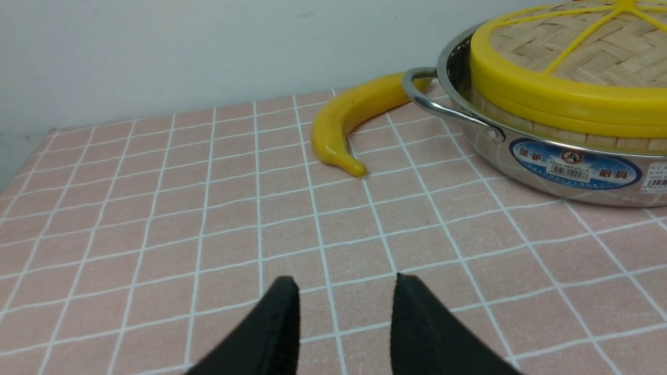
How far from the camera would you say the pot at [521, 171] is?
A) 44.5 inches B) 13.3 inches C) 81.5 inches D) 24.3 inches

B

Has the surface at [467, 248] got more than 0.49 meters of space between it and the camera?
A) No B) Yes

A

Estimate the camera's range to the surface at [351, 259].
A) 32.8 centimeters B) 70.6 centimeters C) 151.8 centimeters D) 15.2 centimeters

A

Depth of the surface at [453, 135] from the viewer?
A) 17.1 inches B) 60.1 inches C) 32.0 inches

A

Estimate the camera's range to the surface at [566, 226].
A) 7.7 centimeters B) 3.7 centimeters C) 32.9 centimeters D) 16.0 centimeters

C

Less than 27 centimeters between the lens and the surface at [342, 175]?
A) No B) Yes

A

